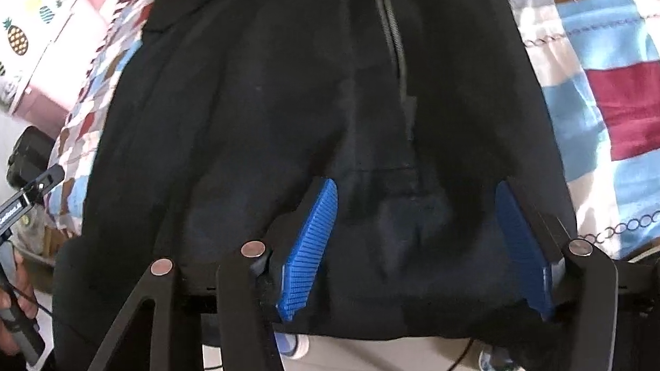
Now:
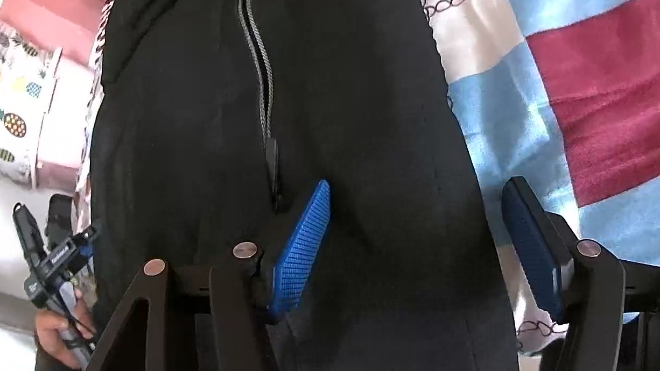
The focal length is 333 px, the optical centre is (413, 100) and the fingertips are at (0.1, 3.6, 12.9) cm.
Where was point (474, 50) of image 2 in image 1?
[548, 72]
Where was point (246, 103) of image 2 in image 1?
[380, 72]
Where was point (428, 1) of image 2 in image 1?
[522, 39]
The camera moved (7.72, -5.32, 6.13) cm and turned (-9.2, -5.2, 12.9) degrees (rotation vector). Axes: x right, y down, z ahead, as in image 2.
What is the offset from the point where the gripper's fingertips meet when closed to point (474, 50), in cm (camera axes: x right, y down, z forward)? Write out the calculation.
In image 1: (548, 72)
Lens distortion: too large to triangulate
Depth by eye ~ 13.5 cm
Right of the camera = (x - centre x) * depth / focal length = (474 - 413) * 13.5 / 333 = 2.5 cm
Down from the camera = (y - centre y) * depth / focal length = (50 - 100) * 13.5 / 333 = -2.0 cm
From the fingertips = (right, down, depth) - fingertips = (2.5, -2.0, 13.5) - (0.1, 3.6, 12.9) = (2.4, -5.6, 0.6) cm
Would closing now pinch that exact spot? no
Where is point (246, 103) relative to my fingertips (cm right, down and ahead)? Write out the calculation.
In image 1: (380, 72)
Lens distortion: too large to triangulate
Depth by eye ~ 15.8 cm
Right of the camera ~ -8.7 cm
Down from the camera ~ 0.2 cm
From the fingertips = (right, down, depth) - fingertips = (-8.7, 0.2, 15.8) - (0.1, 3.6, 12.9) = (-8.8, -3.4, 2.9) cm
Would closing now pinch that exact spot? no
